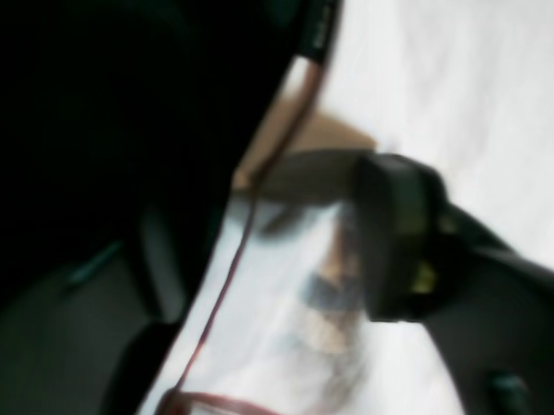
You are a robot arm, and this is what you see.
farther from camera (the spot at pixel (441,387) vs the spot at pixel (488,179)): The spot at pixel (441,387).
depth at the spot at pixel (542,131): 0.132 m.
the spot at pixel (481,86) distance from viewpoint: 0.122 m.
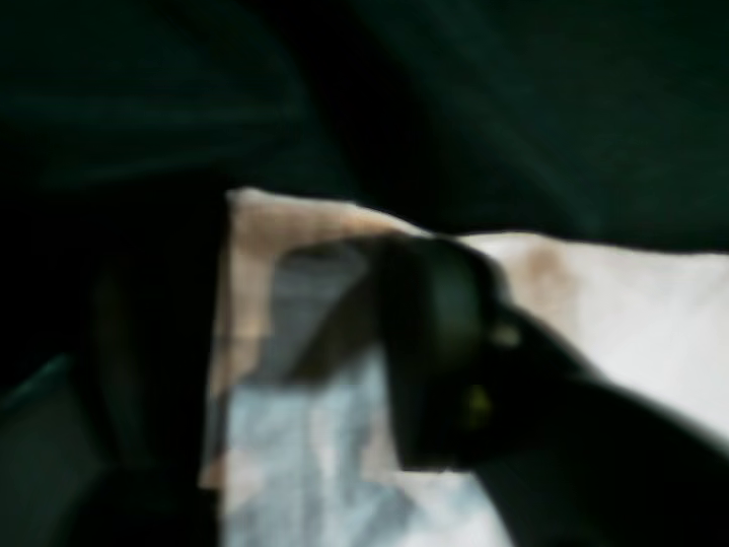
farther from camera (the spot at pixel (126,118) vs the spot at pixel (727,391)): The spot at pixel (727,391).
depth at the spot at pixel (627,190): 0.138 m.
the spot at pixel (703,185) distance from viewpoint: 0.141 m.
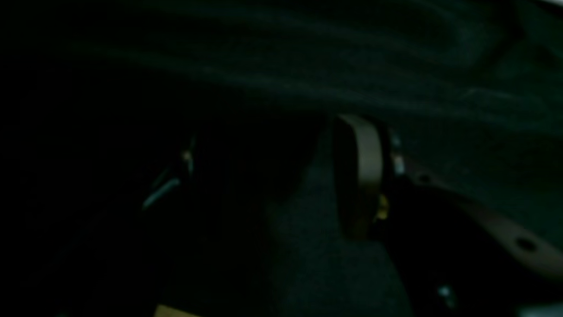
depth at the spot at pixel (330,53): 0.136 m.
the spot at pixel (320,206) distance from viewpoint: 0.142 m.
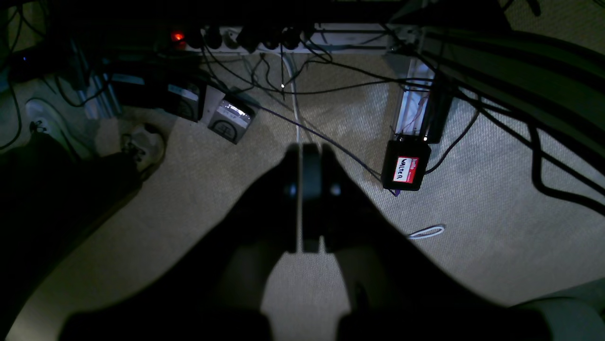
depth at the spot at pixel (558,246): 0.739 m.
the spot at pixel (275,130) distance from viewpoint: 0.657 m.
